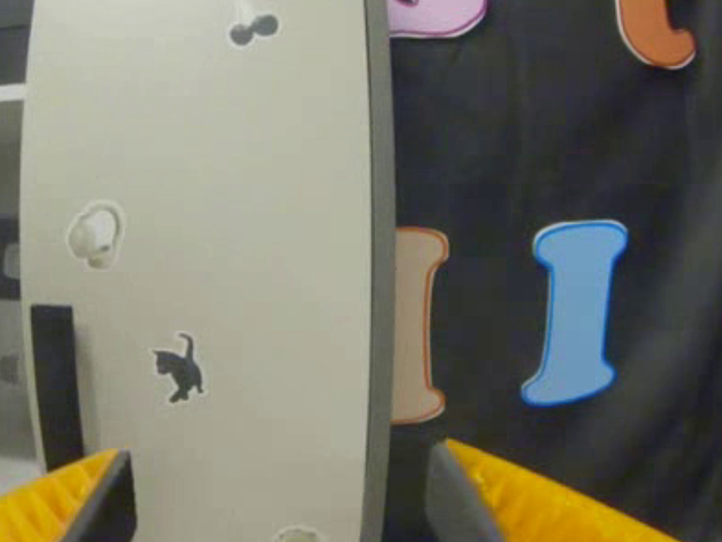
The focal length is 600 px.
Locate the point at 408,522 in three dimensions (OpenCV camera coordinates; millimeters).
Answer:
(90, 465, 886)

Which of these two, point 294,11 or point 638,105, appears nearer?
point 294,11

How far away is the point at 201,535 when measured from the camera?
16.92 inches

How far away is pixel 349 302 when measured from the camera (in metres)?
0.423

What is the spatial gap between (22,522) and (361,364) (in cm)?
33.4

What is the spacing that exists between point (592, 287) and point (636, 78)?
0.371m

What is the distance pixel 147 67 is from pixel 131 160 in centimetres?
8.3

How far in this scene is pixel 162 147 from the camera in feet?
1.319

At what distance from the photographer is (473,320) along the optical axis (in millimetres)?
836

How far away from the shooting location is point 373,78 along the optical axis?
408 mm

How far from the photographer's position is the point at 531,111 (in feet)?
2.617

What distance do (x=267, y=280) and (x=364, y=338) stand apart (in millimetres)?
85

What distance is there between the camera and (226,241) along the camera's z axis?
16.23 inches

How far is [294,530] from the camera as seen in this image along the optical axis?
0.433 meters

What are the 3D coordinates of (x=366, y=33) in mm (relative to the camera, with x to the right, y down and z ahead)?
(8, -196, 404)

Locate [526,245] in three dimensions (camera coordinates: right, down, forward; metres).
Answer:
(0.238, -0.038, 0.827)

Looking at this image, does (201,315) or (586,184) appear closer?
(201,315)

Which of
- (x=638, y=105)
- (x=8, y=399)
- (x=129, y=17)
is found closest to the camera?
(x=129, y=17)

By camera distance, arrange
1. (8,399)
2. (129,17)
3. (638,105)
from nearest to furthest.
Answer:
(129,17) → (8,399) → (638,105)

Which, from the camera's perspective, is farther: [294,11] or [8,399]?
[8,399]

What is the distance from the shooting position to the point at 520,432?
2.879 ft

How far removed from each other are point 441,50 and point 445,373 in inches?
20.47

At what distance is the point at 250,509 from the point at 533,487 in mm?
359
